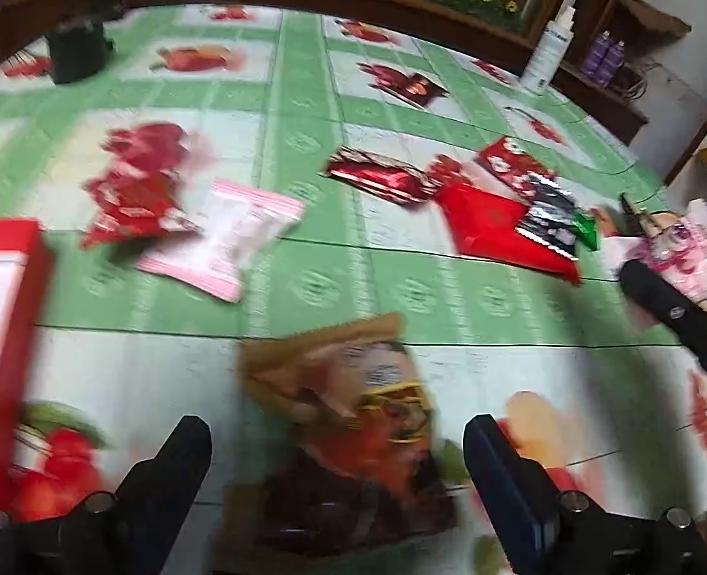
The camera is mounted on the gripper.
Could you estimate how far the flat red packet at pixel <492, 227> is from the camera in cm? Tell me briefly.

23.0 cm or so.

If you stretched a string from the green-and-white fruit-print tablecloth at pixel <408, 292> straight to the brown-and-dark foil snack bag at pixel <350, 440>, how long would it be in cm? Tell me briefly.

Estimated: 8.5 cm.

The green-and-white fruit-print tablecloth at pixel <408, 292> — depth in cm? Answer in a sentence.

I'd estimate 20.1 cm.

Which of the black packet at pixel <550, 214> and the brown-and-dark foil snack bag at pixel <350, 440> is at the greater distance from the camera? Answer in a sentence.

The black packet, it's more distant.

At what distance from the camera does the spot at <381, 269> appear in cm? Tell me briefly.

20.6 cm or so.

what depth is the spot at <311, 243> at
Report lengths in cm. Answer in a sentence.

It's roughly 20.5 cm from the lens.

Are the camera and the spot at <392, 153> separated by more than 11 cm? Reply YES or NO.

YES

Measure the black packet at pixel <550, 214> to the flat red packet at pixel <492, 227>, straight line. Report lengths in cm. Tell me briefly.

Somewhere around 4.5 cm.

